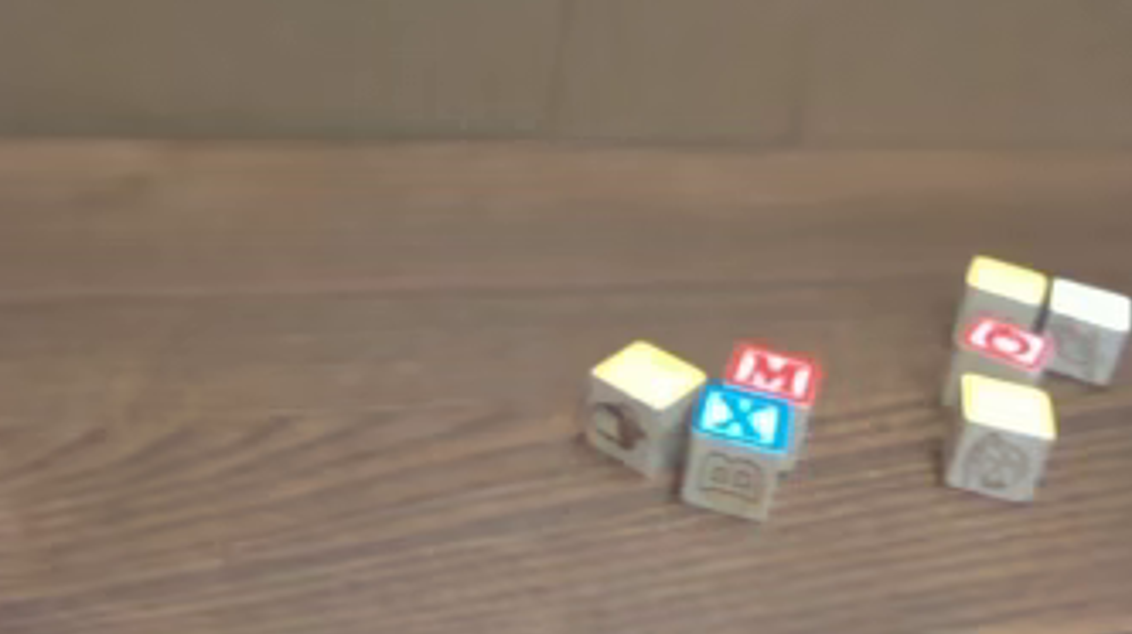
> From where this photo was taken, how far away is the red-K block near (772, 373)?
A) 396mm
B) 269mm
A
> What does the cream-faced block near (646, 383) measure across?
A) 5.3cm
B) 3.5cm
B
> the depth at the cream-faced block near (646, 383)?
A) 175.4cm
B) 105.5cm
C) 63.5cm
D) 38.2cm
D
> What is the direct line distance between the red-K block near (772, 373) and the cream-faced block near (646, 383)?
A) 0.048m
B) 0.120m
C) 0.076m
A
